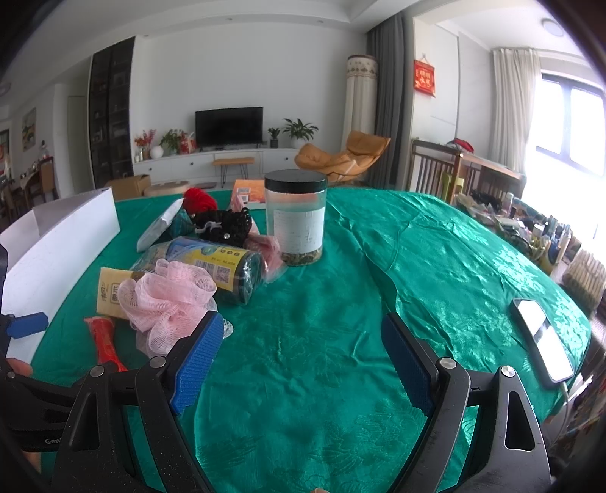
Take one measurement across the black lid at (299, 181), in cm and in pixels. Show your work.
Real size ≈ 7.7 cm
Edges: (264, 181), (327, 181)
Size in the image = 327 − 264 = 63 px
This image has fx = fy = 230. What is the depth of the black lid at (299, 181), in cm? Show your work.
Distance from the camera = focal length × real size ÷ size in the image = 230 × 7.7 ÷ 63 = 28.1 cm
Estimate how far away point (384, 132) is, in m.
2.332
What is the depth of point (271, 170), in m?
2.731
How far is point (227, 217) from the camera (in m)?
0.351
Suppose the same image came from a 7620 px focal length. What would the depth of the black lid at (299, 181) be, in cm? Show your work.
Distance from the camera = focal length × real size ÷ size in the image = 7620 × 7.7 ÷ 63 = 931.3 cm
